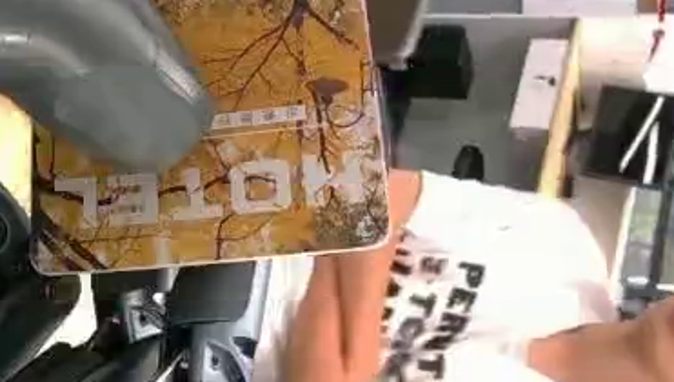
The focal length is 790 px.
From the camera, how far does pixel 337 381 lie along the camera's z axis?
3.506ft

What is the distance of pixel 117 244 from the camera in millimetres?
118

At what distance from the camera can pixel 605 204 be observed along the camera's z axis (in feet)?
10.081

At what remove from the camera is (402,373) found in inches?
43.13

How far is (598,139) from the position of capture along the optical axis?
317.5 cm

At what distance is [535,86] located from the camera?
3.098 metres

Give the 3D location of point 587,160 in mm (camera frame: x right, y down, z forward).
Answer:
(898, -102, 3136)

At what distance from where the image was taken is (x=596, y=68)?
3.370m

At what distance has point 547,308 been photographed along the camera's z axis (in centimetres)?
112.7

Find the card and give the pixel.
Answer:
(217, 22)
